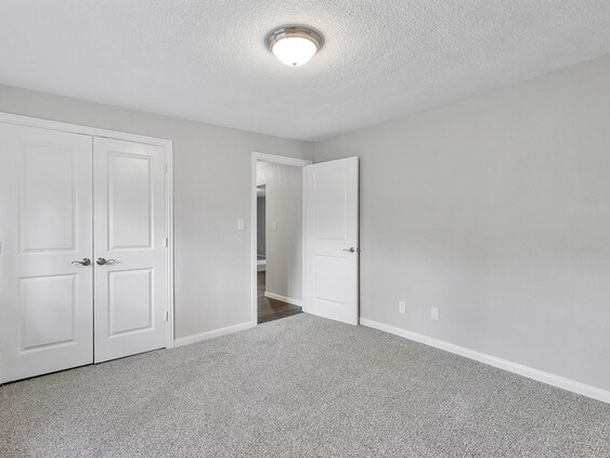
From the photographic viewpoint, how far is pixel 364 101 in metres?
3.09

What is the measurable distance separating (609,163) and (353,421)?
7.77ft

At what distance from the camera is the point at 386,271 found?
3780 mm

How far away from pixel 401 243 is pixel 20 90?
141 inches

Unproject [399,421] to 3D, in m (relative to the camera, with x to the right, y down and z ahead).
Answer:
(0.57, 1.17, 2.10)

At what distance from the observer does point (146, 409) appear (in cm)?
220

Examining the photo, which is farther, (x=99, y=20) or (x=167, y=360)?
(x=167, y=360)

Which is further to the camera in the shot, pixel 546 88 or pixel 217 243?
pixel 217 243

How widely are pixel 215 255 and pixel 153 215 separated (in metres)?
0.78

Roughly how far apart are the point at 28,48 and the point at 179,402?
2442 mm

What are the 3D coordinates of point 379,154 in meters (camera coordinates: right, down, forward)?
(0.82, -0.82, 3.83)

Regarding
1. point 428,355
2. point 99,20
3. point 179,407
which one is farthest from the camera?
point 428,355

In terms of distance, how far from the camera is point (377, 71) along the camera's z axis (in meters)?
2.47

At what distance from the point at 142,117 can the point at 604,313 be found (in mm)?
3981

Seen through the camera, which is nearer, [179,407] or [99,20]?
[99,20]

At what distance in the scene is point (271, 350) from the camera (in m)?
3.27

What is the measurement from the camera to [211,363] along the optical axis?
2952 mm

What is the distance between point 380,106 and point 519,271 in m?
1.84

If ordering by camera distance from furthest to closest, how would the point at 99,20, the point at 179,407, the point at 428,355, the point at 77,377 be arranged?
the point at 428,355 > the point at 77,377 > the point at 179,407 > the point at 99,20

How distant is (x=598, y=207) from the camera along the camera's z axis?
2.39m

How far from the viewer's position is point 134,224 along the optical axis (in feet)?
10.2

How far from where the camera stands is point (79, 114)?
283cm

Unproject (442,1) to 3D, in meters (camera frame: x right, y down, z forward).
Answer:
(0.68, -1.13, 1.73)
